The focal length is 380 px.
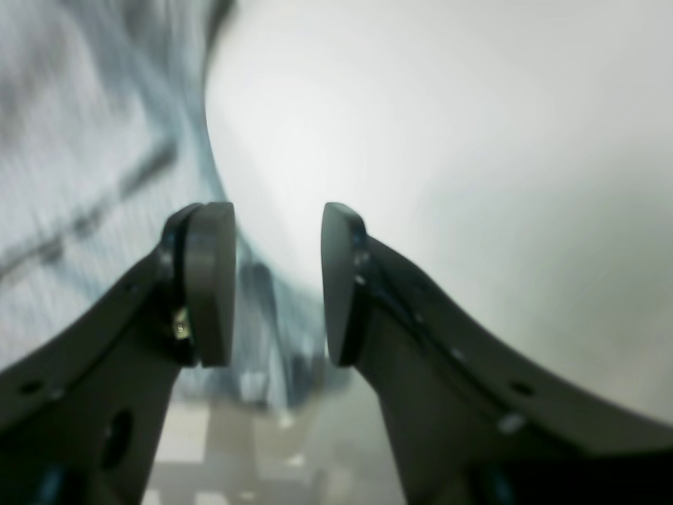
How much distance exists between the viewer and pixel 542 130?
0.184 m

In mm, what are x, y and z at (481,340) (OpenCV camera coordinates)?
(24, 15, 66)

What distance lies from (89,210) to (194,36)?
0.323 ft

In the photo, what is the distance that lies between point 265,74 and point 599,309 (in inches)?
7.38

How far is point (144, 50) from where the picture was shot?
17.7 cm

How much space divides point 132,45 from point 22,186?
0.088m

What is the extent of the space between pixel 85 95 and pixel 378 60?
0.467 ft

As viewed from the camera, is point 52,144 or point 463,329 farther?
point 52,144

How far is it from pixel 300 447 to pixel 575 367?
5.17 inches

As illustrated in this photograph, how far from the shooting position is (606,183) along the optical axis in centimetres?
18.5

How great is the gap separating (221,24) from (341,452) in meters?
0.210

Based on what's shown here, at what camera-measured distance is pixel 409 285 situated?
0.260 feet

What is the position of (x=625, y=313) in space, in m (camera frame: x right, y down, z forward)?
(0.129, 0.027, 0.186)

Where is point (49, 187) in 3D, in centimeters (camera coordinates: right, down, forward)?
(-14.2, -3.2, 17.6)

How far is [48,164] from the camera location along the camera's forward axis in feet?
0.576

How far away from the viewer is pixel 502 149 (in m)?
0.184

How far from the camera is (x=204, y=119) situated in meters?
0.178

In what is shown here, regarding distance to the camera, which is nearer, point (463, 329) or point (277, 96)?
point (463, 329)

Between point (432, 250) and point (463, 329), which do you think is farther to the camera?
point (432, 250)

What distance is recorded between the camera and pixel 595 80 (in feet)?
0.599

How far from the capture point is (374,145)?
0.181 meters
